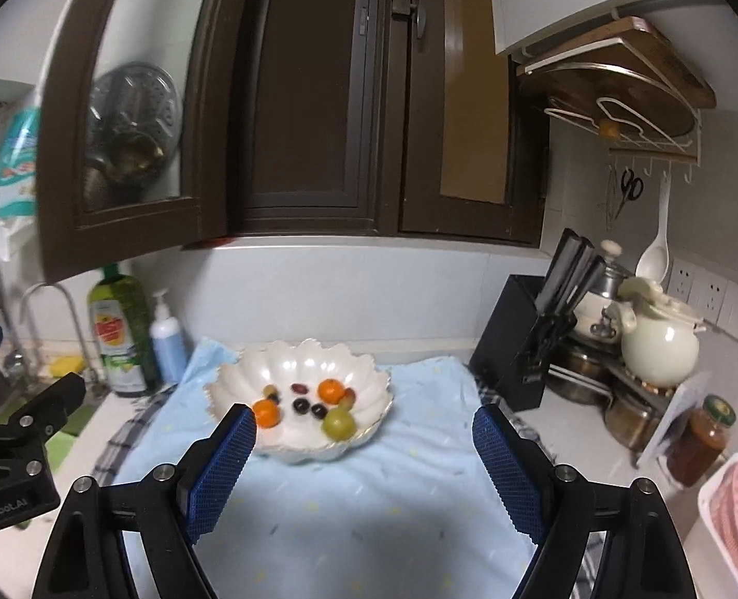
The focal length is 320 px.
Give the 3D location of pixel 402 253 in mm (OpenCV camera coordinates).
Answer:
(61, -84, 577)

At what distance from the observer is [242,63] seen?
0.515 m

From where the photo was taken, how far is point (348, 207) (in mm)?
681

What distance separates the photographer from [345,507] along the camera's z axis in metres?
0.321

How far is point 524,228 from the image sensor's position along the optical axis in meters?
0.673

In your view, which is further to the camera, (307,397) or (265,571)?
(307,397)

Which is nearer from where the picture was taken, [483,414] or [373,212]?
[483,414]

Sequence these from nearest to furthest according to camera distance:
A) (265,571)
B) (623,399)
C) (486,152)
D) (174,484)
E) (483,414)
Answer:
(174,484)
(483,414)
(265,571)
(623,399)
(486,152)

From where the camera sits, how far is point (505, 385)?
51.9 cm

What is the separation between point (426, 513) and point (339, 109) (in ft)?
2.431

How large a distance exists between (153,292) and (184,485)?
582 mm

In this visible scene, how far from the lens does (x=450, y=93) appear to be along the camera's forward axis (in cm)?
55.0

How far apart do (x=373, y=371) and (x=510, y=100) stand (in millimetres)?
660

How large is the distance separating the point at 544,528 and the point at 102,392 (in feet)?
2.356

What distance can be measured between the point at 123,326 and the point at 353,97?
2.088 feet

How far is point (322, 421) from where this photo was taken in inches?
18.29

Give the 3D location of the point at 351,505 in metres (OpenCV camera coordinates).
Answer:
(-0.020, 0.246, 0.324)

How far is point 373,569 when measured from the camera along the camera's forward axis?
241 millimetres

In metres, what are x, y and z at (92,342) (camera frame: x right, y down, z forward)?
(-0.622, 0.086, 0.512)

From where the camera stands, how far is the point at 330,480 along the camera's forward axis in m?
0.361

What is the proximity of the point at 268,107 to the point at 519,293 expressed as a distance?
62.0 centimetres

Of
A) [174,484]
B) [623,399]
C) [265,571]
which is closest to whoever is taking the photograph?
[174,484]

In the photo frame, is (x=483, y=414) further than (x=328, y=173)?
No
